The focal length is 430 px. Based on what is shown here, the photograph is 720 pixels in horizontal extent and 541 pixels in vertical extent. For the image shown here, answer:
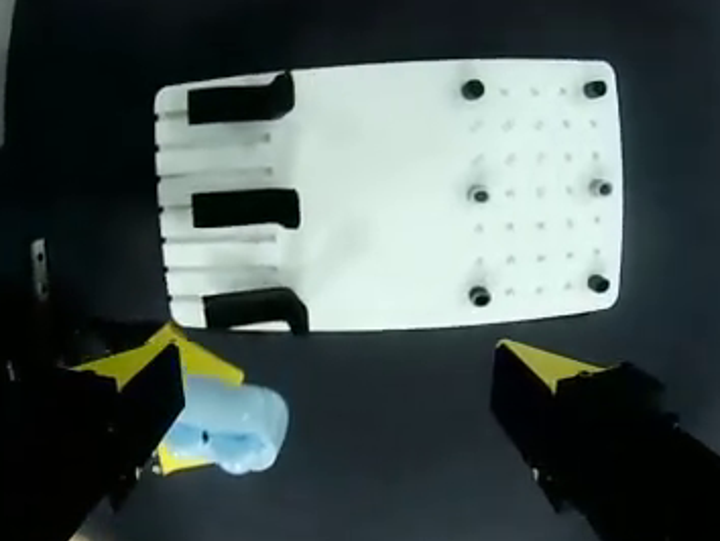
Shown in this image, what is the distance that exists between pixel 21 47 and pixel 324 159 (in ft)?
0.949

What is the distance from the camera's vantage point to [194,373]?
16.0 centimetres

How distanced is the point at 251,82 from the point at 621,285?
275 millimetres

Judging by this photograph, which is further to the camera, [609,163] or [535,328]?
[535,328]

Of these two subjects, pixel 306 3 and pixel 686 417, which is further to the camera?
pixel 686 417

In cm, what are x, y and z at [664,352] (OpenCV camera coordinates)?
(22.9, 7.3, 26.5)

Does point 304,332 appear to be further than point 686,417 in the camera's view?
No

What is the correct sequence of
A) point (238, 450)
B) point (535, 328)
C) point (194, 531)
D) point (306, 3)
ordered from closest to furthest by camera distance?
point (238, 450) → point (306, 3) → point (535, 328) → point (194, 531)

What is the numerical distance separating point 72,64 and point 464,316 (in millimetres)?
333

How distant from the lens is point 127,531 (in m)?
0.354

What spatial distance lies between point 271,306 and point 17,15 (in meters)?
0.339

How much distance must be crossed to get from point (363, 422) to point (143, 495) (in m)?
0.238

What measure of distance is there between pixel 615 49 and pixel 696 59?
7.8cm

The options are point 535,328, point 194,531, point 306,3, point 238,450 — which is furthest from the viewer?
point 194,531

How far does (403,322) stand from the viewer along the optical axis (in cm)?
26.4

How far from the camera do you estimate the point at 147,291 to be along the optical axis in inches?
10.96

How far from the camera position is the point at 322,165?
0.801 feet

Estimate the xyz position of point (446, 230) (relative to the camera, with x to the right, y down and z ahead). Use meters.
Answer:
(0.051, -0.023, 0.249)

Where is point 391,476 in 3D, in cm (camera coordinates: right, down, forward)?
(2.4, 15.8, 30.1)

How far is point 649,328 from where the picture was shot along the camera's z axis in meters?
0.261

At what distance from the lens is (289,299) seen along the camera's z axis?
243mm

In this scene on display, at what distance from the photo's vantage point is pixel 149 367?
9.5 cm

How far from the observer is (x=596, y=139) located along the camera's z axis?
0.229 metres
